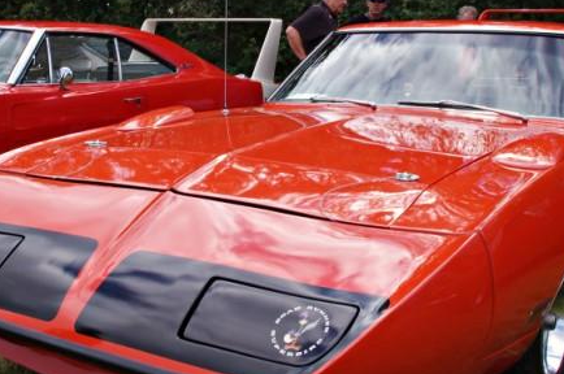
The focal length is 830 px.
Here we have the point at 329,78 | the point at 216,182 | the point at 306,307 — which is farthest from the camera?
the point at 329,78

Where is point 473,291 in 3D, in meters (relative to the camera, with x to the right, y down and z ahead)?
(0.47, 0.26, 2.12)

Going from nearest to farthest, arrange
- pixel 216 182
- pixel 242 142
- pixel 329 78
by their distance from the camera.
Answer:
pixel 216 182 < pixel 242 142 < pixel 329 78

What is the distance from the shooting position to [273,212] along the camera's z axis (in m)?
2.32

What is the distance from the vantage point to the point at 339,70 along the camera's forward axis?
4095 millimetres

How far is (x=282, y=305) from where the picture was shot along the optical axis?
202 centimetres

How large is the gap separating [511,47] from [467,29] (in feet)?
0.80

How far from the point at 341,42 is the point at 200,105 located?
2111mm

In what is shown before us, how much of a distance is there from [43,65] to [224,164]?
311 centimetres

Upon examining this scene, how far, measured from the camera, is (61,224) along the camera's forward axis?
7.98ft

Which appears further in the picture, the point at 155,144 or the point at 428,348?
the point at 155,144

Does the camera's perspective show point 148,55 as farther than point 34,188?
Yes

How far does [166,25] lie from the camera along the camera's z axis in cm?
1194

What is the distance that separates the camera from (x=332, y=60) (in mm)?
4207

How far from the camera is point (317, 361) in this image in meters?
1.92

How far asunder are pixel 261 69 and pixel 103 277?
171 inches

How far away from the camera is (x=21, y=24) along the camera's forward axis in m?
5.60

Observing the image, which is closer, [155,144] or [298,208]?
[298,208]

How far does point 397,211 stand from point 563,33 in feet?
6.64

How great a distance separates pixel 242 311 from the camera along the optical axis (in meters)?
2.04

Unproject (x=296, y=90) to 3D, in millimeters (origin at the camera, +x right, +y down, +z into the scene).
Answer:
(72, -484, 4118)

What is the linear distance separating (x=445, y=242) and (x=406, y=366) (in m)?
0.33

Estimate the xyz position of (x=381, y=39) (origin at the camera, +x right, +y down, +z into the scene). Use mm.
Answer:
(493, -737, 4139)
